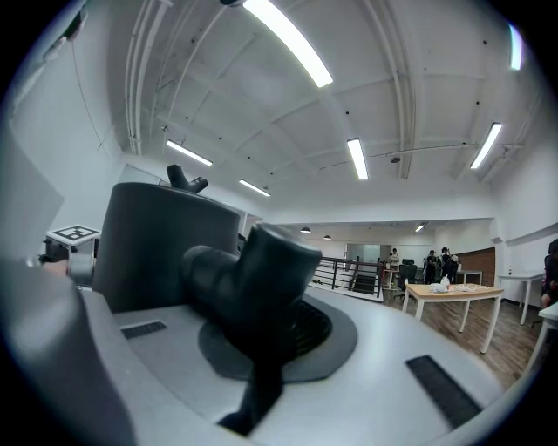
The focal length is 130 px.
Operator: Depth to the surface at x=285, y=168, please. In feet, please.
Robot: 14.0
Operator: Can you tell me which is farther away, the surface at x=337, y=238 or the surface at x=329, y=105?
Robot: surface at x=337, y=238
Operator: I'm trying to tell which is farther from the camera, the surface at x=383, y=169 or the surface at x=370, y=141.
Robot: surface at x=383, y=169
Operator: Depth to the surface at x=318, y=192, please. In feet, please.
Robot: 15.1
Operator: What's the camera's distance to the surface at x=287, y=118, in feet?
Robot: 8.1
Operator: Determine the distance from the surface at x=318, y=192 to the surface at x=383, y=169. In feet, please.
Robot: 7.3
